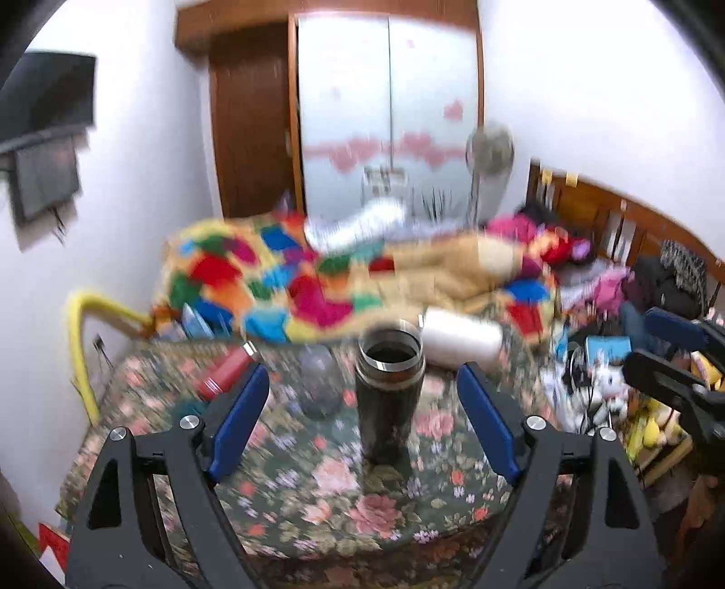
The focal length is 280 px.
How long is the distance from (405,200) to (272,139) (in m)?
1.514

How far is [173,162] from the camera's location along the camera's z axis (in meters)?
1.682

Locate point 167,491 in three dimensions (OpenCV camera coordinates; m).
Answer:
(-0.319, 0.325, 0.277)

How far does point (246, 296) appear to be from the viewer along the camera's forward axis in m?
0.759

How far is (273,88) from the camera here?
2047mm

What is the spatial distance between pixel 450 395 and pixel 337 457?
19.8 cm

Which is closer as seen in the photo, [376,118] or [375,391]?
[375,391]

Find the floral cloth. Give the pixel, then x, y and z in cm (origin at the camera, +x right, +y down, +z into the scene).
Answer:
(362, 507), at (-0.1, 26.2, 26.5)

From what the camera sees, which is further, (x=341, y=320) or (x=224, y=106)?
(x=224, y=106)

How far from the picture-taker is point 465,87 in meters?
1.739

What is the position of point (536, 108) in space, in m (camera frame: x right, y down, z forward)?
(1.110, -1.183, 1.238)

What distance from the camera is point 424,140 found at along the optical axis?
1972mm

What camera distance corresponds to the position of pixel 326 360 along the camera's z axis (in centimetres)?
37.1

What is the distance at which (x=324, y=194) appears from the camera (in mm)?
2130

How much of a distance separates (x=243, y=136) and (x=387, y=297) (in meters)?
2.484

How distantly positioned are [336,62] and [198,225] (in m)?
1.658

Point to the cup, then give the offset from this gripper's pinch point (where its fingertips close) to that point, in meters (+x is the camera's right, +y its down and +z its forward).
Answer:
(389, 389), offset (0.021, 0.043, 0.081)

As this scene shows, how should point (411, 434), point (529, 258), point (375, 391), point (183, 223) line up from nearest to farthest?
point (375, 391) < point (411, 434) < point (529, 258) < point (183, 223)

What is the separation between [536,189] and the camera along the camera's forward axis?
55.20 inches
